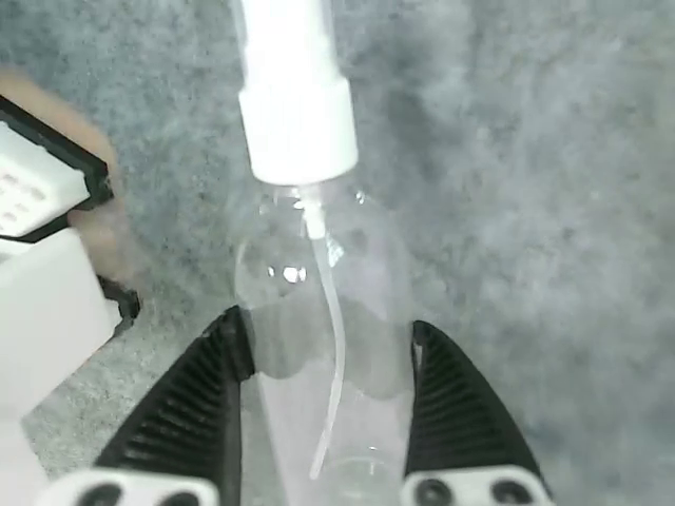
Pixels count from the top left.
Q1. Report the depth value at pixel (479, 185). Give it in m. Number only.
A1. 0.144

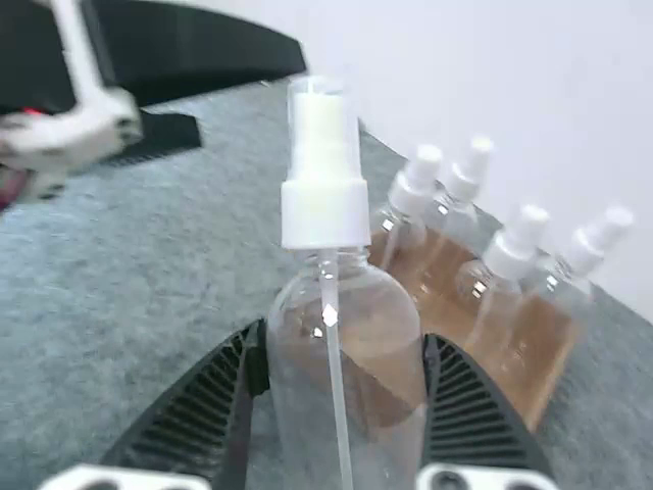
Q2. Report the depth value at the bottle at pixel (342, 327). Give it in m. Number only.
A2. 0.114

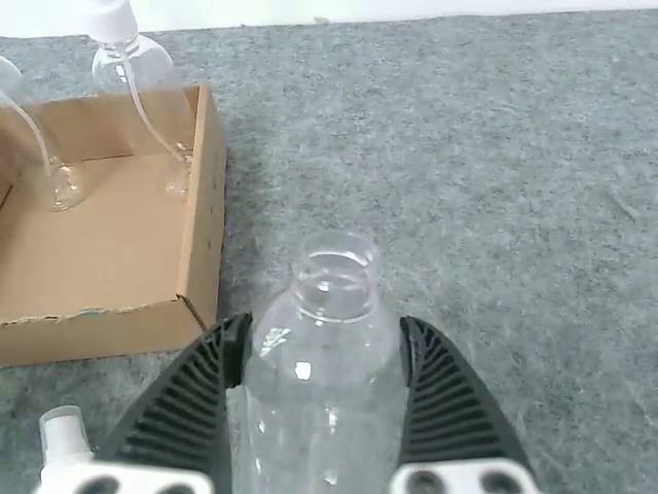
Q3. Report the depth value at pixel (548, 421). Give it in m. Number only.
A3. 0.222

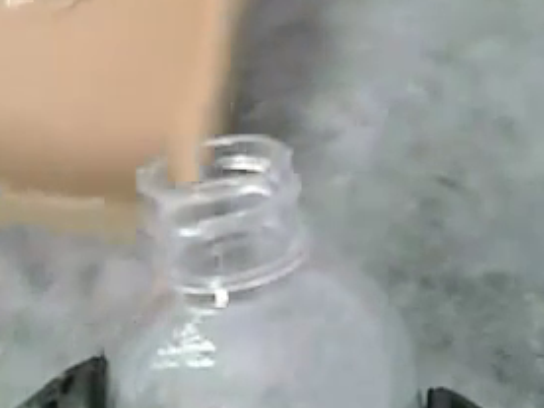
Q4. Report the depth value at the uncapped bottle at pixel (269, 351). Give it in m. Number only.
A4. 0.124

